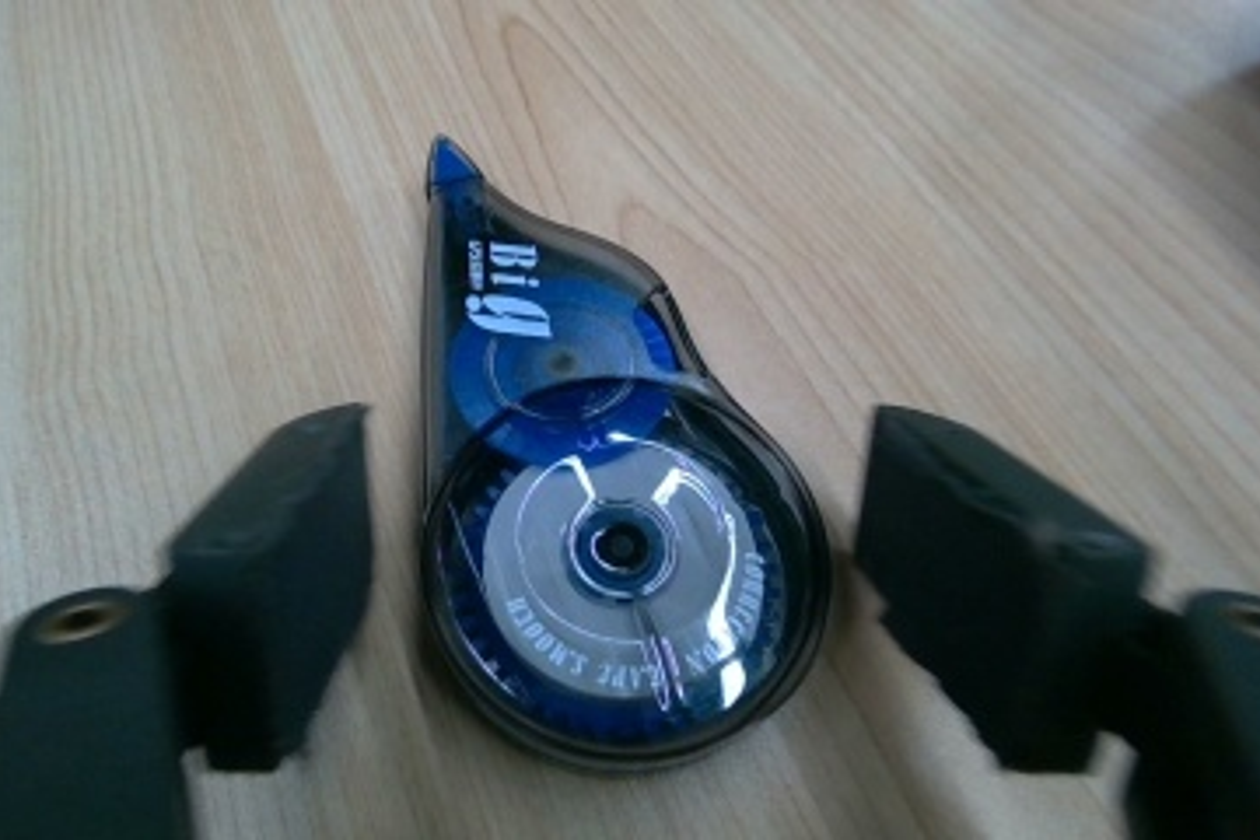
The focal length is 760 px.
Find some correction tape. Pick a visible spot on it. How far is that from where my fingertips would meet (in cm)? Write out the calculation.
Where the fingertips would meet: at (614, 477), depth ≈ 11.2 cm
Correction tape: at (624, 551), depth ≈ 9.2 cm
Ahead = object depth - fingertip depth = 9.2 - 11.2 = -2.0 cm
Right of the fingertips ≈ 0.0 cm
Down from the fingertips ≈ 0.7 cm
Distance = √(ahead² + right² + down²) = √((-2.0)² + 0.0² + 0.7²) = 2.1 cm
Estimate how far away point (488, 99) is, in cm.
15.1
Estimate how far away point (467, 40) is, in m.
0.16
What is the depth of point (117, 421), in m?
0.12
